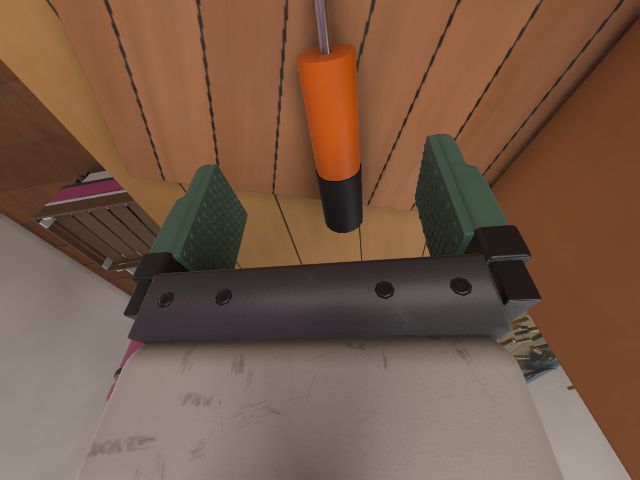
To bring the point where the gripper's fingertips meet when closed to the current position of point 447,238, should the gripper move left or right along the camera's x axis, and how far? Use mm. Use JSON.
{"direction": "right", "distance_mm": 44}

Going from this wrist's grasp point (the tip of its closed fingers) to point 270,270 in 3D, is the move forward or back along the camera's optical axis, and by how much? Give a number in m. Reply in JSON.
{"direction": "back", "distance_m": 0.056}

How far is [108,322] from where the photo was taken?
165.0 cm

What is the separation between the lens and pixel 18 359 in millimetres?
1190

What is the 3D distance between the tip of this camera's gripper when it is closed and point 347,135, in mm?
65

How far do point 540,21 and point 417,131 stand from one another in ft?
0.30

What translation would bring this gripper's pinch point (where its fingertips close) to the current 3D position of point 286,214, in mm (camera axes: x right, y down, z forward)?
(-41, -1, 170)

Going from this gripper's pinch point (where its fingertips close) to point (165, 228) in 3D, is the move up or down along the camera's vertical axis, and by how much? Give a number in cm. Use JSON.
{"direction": "down", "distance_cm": 2.5}

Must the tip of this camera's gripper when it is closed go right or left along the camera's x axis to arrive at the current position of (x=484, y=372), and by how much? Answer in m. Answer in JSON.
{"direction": "right", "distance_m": 0.031}

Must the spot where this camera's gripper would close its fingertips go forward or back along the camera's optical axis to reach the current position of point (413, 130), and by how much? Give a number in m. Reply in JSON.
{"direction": "forward", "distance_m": 0.081}

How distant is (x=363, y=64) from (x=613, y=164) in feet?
0.57

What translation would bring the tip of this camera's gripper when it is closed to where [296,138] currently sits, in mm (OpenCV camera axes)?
(-20, -55, 81)

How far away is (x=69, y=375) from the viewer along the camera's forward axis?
1388 millimetres

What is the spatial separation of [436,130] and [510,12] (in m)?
0.08

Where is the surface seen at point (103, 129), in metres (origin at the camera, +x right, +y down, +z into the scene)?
(-0.184, -0.094, 0.213)

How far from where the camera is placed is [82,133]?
0.705 feet

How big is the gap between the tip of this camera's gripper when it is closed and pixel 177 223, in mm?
68

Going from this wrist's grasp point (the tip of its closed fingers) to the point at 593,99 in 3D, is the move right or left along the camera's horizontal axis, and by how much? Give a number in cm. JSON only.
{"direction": "right", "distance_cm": 18.8}

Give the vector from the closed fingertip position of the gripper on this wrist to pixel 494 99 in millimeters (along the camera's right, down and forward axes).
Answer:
(133, -78, 65)

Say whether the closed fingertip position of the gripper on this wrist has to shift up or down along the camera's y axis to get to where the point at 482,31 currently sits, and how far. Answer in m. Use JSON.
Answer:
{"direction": "up", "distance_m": 0.104}
